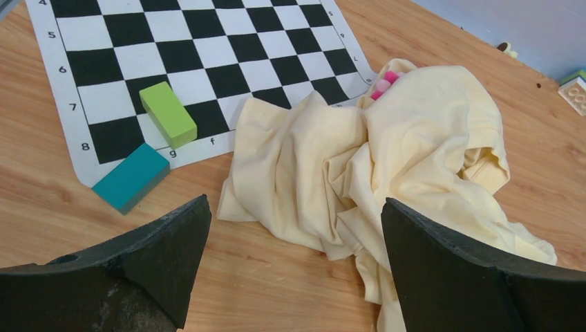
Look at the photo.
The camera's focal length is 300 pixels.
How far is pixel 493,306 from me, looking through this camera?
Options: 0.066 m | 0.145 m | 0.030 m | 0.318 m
0.066 m
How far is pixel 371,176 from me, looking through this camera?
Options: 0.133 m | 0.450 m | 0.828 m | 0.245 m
0.245 m
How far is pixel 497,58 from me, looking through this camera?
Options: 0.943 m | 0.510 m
0.510 m
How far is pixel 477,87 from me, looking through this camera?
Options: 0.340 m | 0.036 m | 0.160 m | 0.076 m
0.340 m
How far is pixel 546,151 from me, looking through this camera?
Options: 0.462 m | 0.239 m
0.462 m
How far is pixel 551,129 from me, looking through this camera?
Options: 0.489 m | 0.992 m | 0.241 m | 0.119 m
0.489 m
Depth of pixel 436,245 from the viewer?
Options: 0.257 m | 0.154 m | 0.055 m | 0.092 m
0.092 m
